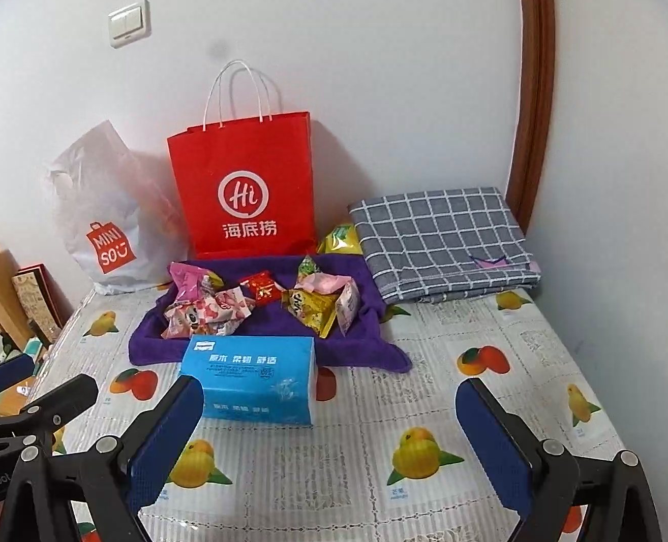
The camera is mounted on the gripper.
**Is the yellow-green pouches at x=314, y=307 more in the foreground than pixel x=220, y=499?**
Nope.

**Is pixel x=403, y=109 more in the foreground than the pink packets at x=202, y=312?**
Nope.

**Is pixel x=156, y=367 more in the foreground than pixel x=262, y=515?**
Nope.

**Is pixel x=126, y=132 more in the foreground than pixel x=284, y=415?**
Nope.

**how far is it the yellow-green pouches at x=314, y=307 to the pink packets at x=202, y=312**
About 158 millimeters apart.

**how far away is pixel x=302, y=194 from the camera in this shot**
About 497 millimeters.

